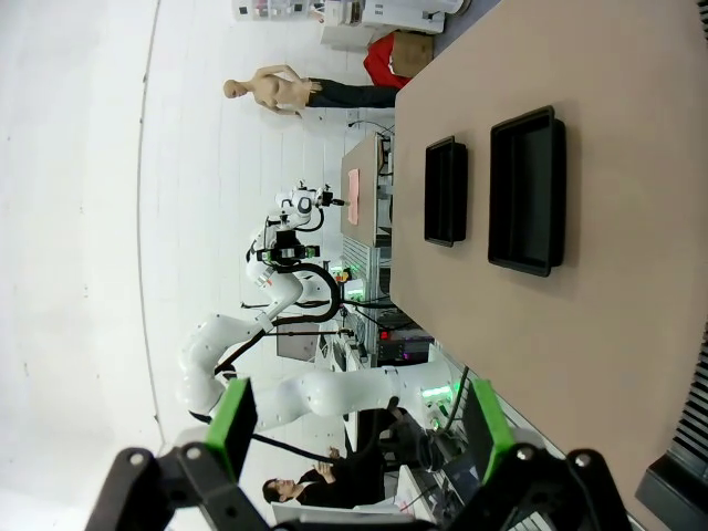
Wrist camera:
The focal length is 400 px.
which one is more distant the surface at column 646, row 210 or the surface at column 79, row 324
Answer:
surface at column 79, row 324
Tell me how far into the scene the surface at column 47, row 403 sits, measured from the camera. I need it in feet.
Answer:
9.3
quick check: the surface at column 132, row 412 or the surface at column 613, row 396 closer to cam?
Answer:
surface at column 613, row 396
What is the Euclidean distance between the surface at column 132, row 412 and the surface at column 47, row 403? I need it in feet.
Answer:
3.1
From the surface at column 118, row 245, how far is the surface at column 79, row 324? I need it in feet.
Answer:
2.7
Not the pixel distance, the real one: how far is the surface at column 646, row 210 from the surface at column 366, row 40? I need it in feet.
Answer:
11.8
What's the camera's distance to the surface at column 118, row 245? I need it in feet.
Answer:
9.8
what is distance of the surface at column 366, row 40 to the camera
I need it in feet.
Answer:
10.5
